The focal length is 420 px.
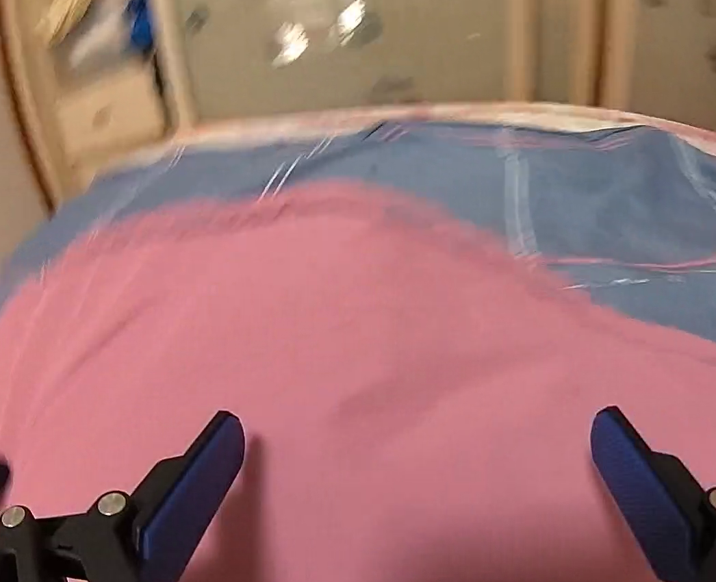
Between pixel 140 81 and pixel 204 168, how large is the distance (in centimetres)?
52.6

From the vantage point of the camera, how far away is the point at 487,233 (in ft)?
1.390

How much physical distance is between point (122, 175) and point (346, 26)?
0.561m

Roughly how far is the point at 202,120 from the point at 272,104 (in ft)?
0.636

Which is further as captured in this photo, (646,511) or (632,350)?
(632,350)

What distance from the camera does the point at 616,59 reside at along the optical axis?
665 mm

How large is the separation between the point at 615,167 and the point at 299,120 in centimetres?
62.6

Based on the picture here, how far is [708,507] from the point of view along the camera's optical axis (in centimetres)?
5.3

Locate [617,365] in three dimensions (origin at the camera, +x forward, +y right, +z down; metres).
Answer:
(0.170, 0.121, 0.036)

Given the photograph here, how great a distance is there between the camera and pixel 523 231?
0.421 m

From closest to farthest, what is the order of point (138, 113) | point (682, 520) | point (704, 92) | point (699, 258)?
point (682, 520) < point (699, 258) < point (704, 92) < point (138, 113)

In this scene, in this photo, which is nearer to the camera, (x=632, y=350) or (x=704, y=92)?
(x=632, y=350)

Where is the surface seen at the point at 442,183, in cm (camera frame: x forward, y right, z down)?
(51.7, 10.4, -13.6)

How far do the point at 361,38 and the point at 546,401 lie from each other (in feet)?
2.725

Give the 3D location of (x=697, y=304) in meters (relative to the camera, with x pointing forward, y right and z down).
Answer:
(0.284, 0.294, 0.011)

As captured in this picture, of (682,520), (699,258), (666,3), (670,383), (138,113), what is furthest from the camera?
(138,113)

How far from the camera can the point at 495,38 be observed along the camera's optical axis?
27.95 inches

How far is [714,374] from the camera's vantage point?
16.3cm

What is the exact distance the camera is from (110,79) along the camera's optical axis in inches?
36.74

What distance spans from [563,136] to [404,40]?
385 millimetres

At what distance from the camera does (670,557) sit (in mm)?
55

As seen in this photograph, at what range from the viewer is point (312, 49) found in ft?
2.603

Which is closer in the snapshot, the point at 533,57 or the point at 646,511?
the point at 646,511
